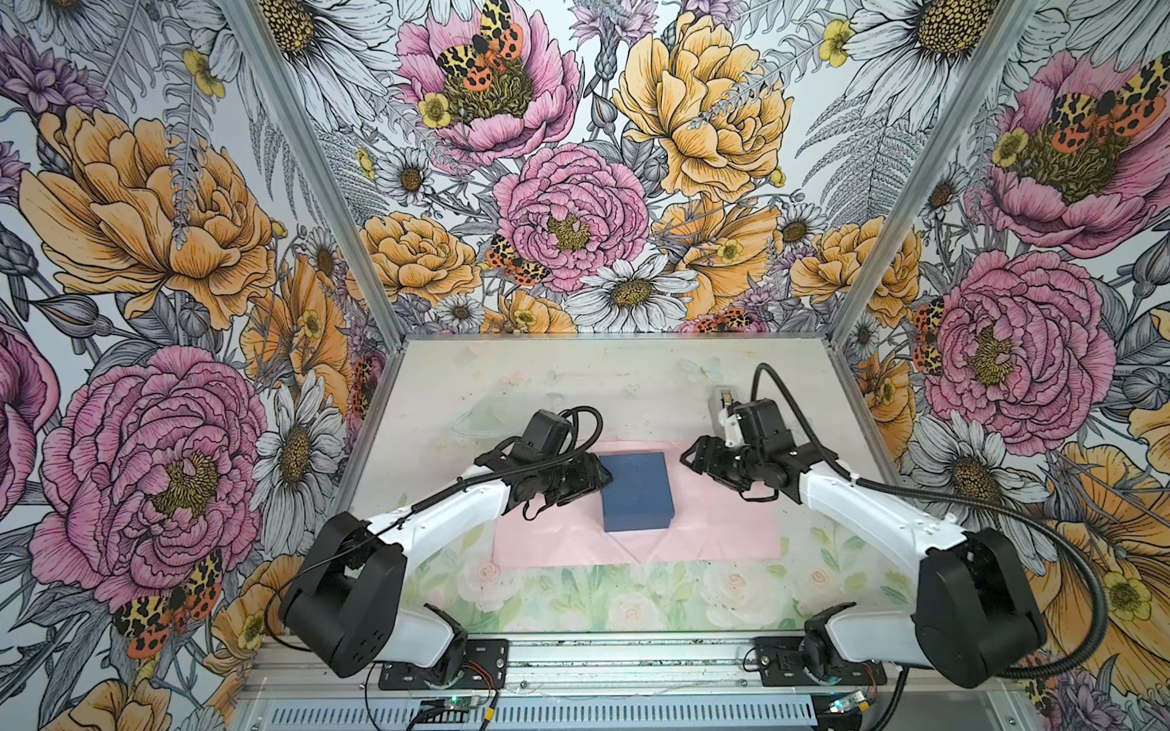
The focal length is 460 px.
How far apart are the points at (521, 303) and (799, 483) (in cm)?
83.1
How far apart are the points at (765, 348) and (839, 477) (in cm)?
70.8
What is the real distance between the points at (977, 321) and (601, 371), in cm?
75.8
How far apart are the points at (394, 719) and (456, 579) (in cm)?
21.2
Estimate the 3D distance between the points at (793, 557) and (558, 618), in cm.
44.6
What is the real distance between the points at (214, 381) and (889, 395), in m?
1.301
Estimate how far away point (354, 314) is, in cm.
108.7
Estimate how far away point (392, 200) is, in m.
0.990
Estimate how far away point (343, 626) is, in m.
0.429
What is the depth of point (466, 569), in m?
0.849
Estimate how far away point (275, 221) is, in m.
0.815
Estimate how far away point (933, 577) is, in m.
0.433
